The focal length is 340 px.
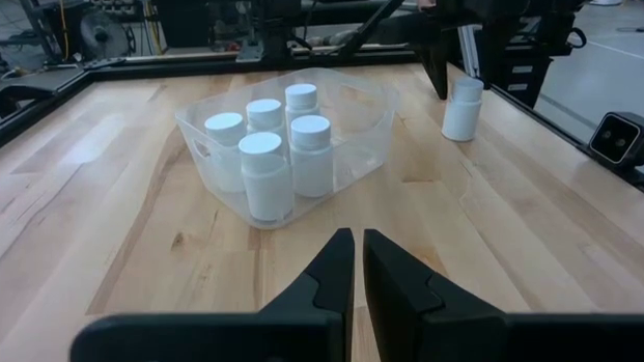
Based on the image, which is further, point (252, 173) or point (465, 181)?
point (465, 181)

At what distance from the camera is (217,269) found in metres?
0.271

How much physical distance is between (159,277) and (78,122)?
39.0 cm

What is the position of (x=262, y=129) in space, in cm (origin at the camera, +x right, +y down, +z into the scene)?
(-5.6, -4.9, 32.2)

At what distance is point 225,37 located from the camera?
134.33 inches

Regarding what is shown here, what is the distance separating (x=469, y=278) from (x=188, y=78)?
0.630 m

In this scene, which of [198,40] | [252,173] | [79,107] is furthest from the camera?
[198,40]

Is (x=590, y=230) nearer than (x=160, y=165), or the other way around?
(x=590, y=230)

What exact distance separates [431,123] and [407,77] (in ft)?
0.671

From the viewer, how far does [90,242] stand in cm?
30.1

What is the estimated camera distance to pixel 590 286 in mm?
242

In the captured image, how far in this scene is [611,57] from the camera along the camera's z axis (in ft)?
8.002

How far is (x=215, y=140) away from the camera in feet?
0.932

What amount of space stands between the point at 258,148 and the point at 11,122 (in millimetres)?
457

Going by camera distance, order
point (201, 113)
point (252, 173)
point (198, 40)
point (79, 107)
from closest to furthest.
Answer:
point (252, 173), point (201, 113), point (79, 107), point (198, 40)

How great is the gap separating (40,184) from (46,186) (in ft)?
0.036

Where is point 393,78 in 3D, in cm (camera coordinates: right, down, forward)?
(13.6, -19.5, 63.7)

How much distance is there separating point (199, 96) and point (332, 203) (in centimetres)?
38.1

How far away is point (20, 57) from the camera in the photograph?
11.253 ft

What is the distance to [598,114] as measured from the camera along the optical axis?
182.6 cm

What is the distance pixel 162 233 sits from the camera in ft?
1.004

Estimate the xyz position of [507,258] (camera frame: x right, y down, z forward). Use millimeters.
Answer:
(150, 63, 267)

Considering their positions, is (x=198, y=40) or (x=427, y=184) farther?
(x=198, y=40)
